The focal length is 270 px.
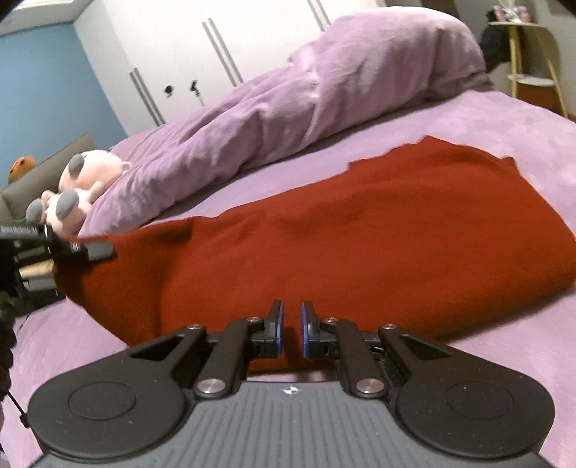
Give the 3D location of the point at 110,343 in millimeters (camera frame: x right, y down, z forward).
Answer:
(-242, 133, 282)

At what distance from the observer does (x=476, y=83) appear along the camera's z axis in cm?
41.4

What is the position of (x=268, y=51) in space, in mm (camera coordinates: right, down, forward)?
(-176, -1468, 1663)

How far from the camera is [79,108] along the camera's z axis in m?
1.590

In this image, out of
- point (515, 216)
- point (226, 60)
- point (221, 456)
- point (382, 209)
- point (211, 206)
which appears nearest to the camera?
point (221, 456)

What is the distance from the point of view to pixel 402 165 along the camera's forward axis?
0.896 feet

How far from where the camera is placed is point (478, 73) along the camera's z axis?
16.00 inches

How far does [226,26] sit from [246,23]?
0.158 meters

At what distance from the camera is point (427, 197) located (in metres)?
0.207

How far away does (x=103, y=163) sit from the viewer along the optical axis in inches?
32.36

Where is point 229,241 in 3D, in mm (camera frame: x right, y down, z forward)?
(-61, -2, 263)

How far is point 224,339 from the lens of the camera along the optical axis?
81mm

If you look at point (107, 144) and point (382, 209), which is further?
point (107, 144)

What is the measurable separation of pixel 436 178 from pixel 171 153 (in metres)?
0.554

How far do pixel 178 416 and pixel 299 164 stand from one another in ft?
1.507

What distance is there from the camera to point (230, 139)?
0.500 meters

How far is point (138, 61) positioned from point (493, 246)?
8.692 ft

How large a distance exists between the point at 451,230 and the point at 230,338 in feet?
0.561

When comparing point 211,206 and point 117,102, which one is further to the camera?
point 117,102

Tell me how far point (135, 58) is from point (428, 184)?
2.598m

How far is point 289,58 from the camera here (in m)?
0.578

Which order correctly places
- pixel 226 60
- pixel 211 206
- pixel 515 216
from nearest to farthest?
1. pixel 515 216
2. pixel 211 206
3. pixel 226 60

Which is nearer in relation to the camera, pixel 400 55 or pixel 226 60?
pixel 400 55
